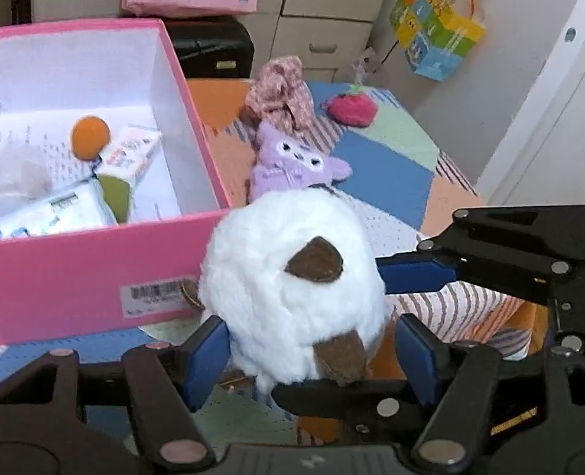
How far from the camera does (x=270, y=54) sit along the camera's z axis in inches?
49.97

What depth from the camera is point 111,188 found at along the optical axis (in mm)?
334

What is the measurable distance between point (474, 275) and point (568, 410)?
126 millimetres

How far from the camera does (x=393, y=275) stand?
198 millimetres

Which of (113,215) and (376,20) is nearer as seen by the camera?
(113,215)

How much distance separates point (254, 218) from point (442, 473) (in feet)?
0.396

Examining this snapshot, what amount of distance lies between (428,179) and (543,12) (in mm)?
607

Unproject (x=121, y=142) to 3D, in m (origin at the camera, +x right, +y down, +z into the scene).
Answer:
(-0.164, -0.090, 0.393)

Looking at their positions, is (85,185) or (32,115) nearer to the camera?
(85,185)

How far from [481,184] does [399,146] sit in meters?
0.606

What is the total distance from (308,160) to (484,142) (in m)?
0.744

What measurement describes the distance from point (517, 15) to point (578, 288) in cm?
94.2

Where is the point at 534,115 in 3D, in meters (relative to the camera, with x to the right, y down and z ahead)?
(0.562, -0.281, 0.889)

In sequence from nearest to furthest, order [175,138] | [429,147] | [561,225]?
1. [561,225]
2. [175,138]
3. [429,147]

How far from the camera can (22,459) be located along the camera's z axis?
0.173 feet

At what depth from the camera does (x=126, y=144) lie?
1.284 ft

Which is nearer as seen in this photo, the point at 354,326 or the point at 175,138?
the point at 354,326

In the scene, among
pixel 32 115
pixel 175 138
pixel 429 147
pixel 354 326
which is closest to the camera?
pixel 354 326

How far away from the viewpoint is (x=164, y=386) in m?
0.084

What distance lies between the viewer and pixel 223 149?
45.9 cm

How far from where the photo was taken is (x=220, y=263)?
0.518ft

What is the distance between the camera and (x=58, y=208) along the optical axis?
11.38 inches

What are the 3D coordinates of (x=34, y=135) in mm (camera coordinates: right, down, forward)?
(-271, -103, 396)
